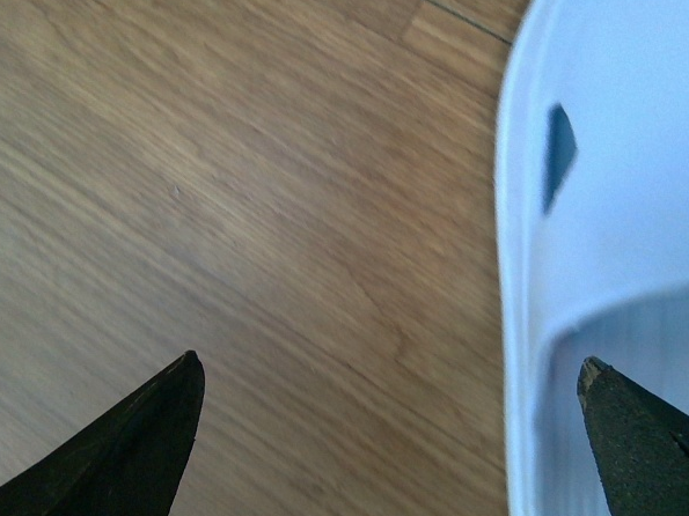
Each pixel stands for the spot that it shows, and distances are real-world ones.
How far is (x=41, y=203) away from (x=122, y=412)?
0.490 feet

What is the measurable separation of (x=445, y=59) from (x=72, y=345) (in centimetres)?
18.1

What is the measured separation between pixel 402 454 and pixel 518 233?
8.6 cm

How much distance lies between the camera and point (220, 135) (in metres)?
0.171

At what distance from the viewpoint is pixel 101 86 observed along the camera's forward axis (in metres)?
0.180

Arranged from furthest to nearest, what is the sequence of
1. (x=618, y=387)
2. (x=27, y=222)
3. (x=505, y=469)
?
(x=27, y=222)
(x=505, y=469)
(x=618, y=387)

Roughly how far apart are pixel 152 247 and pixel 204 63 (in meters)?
0.072

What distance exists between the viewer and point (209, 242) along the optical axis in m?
0.173

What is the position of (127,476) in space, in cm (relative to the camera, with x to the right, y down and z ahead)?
(-3.4, 3.4, 7.1)

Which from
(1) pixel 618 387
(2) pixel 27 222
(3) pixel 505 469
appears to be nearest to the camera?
(1) pixel 618 387

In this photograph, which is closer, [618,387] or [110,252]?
[618,387]

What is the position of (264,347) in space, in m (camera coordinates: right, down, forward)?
(-0.030, 0.033, 0.171)

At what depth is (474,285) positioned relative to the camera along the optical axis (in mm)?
154

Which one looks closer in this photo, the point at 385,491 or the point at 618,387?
the point at 618,387

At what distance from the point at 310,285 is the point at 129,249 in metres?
0.075

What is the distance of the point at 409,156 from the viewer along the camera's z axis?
15.7 cm

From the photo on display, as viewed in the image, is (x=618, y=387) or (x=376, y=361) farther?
(x=376, y=361)

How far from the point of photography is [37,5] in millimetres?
185

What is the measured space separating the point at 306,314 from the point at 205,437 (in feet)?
0.213

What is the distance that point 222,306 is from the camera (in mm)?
173

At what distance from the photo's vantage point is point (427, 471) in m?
0.159

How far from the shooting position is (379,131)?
0.159 m

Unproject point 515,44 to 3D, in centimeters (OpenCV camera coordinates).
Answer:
(5.4, -6.8, 14.7)
